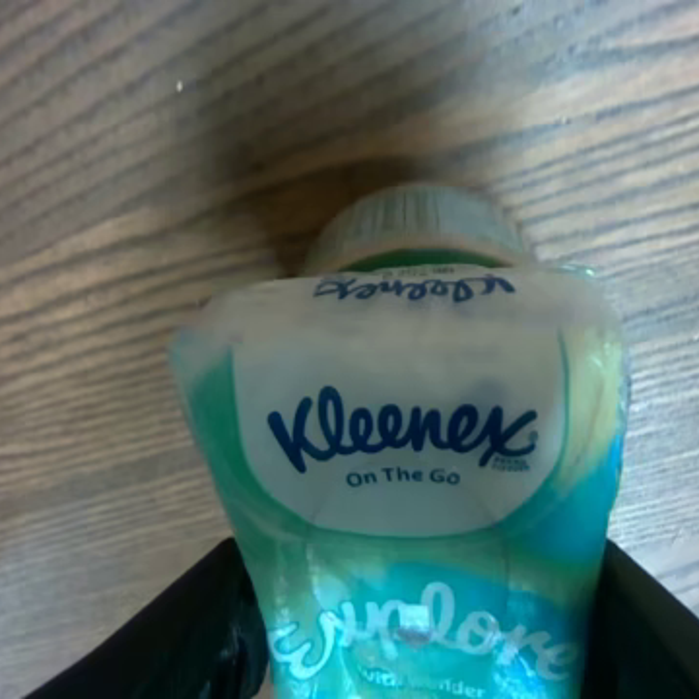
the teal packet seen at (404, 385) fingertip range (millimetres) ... 41
